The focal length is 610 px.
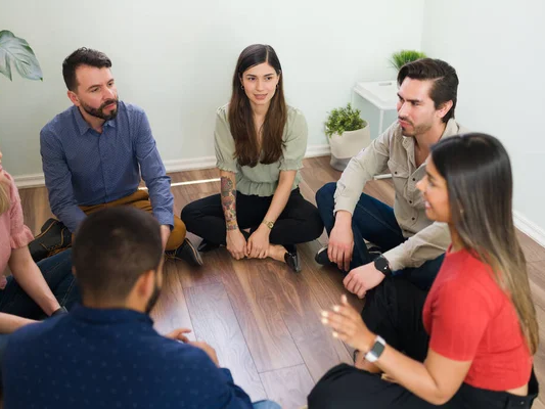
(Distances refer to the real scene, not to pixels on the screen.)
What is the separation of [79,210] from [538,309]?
1.92m

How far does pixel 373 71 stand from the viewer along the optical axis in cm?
374

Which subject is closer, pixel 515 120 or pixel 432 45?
pixel 515 120

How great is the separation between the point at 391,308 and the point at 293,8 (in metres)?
2.01

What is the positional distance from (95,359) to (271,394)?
94 centimetres

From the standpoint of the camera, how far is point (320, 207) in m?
2.72

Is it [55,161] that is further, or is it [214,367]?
[55,161]

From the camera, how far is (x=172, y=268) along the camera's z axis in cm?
274

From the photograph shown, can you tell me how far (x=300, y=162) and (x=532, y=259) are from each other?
114 cm

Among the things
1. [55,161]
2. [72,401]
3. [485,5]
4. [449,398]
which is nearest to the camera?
[72,401]

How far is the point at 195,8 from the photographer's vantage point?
3301 mm

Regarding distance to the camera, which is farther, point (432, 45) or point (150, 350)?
point (432, 45)

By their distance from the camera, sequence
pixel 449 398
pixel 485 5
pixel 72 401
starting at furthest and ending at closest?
pixel 485 5 → pixel 449 398 → pixel 72 401

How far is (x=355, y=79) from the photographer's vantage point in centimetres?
373

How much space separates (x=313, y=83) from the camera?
3.67 meters

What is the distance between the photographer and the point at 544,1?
2698 millimetres

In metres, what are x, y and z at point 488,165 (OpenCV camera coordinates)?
(0.49, -0.09, 1.38)

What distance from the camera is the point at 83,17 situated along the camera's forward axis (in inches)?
126

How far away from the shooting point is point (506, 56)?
9.74 feet

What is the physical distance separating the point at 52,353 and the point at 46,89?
2395mm

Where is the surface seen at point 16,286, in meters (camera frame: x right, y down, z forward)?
(-0.92, 0.30, 2.19)

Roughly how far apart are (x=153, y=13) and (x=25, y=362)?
8.00 feet

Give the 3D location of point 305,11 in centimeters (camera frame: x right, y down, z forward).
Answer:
(19, -110, 346)
